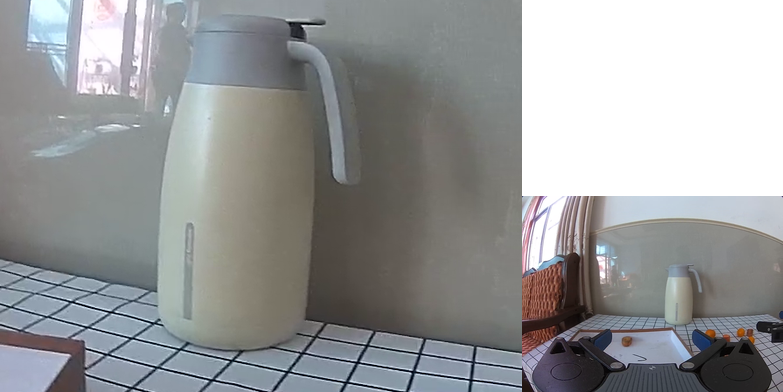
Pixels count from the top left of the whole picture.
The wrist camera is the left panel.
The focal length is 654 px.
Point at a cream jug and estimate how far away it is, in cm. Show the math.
Position in the image: (235, 189)
Edges: (247, 349), (272, 18)
Size in pixels = √((272 − 247)² + (349 − 18)²) = 332 px
Actual size ≈ 26.7 cm
Distance = focal length × actual size / size in pixels = 654 × 26.7 / 332 = 52.6 cm
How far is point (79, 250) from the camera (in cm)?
71.1
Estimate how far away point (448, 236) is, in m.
0.610
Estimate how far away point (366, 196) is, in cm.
62.0
